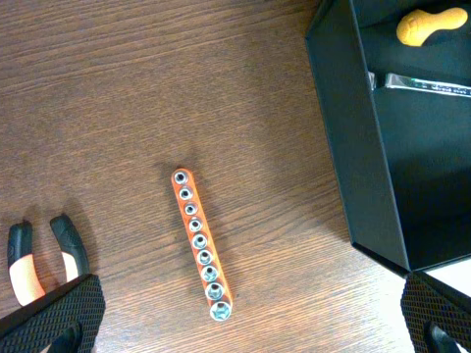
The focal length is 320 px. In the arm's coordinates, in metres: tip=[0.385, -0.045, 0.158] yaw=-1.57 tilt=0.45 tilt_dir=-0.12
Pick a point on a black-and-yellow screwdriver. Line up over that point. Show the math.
Black-and-yellow screwdriver: at (448, 20)
Going straight down, the gripper lands at: (241, 216)
Error right in the picture ≈ 0.155 m
Error up in the picture ≈ 0.154 m
Picture right, in the arm's axes = (cos(yaw), sin(yaw)) = (cos(-1.57), sin(-1.57)) = (0.001, -1.000)
Picture up, in the arm's axes = (-sin(yaw), cos(yaw)) = (1.000, 0.001)
Move = error right · picture right + error up · picture up = 0.155 · (0.001, -1.000) + 0.154 · (1.000, 0.001) = (0.154, -0.155) m
Target = tip + move = (0.385, -0.045) + (0.154, -0.155) = (0.539, -0.200) m
Distance to move = √(0.154² + (-0.155)²) = 0.218 m
Lined up already (within 0.02 m)? 0.218 ≥ 0.02, so no
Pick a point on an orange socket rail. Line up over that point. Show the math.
Orange socket rail: at (183, 181)
Going straight down, the gripper lands at: (241, 216)
Error right in the picture ≈ -0.045 m
Error up in the picture ≈ 0.028 m
Picture right, in the arm's axes = (cos(yaw), sin(yaw)) = (cos(-1.57), sin(-1.57)) = (0.001, -1.000)
Picture up, in the arm's axes = (-sin(yaw), cos(yaw)) = (1.000, 0.001)
Move = error right · picture right + error up · picture up = -0.045 · (0.001, -1.000) + 0.028 · (1.000, 0.001) = (0.028, 0.045) m
Target = tip + move = (0.385, -0.045) + (0.028, 0.045) = (0.413, 0.000) m
Distance to move = √(0.028² + 0.045²) = 0.053 m
Lined up already (within 0.02 m)? 0.053 ≥ 0.02, so no
